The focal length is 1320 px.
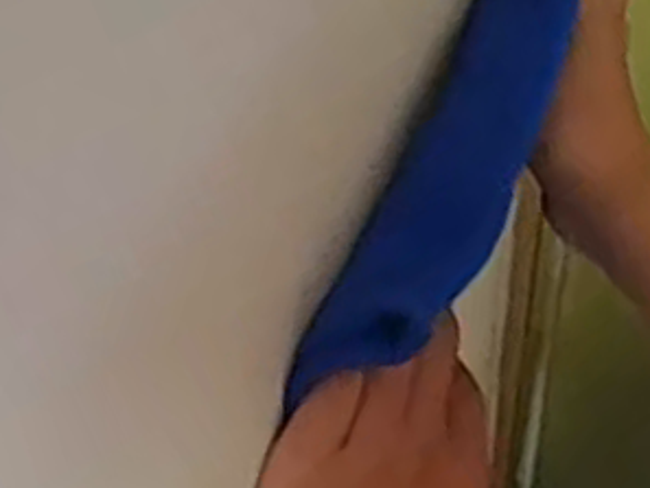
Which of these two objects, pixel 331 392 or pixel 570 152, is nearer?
pixel 331 392

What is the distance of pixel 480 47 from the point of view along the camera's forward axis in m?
0.504

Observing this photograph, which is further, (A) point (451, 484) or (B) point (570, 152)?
(B) point (570, 152)

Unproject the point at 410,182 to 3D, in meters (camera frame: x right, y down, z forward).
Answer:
(0.030, -0.022, 0.470)

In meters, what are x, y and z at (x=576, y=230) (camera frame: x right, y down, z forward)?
(0.096, -0.005, 0.496)

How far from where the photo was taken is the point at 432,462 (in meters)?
0.414

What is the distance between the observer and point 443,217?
0.463 meters

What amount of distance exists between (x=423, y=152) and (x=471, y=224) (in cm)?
3.3

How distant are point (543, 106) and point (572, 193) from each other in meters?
0.034

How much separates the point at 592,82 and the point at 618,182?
1.92 inches

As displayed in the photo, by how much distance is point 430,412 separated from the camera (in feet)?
1.392

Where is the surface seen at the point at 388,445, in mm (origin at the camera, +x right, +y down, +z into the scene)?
(20, 62, 405)

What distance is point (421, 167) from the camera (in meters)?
0.472

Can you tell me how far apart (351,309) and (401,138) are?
86 mm

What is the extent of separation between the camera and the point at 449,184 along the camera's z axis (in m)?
0.471

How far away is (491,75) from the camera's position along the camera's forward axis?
0.496m

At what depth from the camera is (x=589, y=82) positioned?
49.7 centimetres

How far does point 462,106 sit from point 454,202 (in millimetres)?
44

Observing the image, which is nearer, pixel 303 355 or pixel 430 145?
pixel 303 355

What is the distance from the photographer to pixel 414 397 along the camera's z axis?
16.56 inches
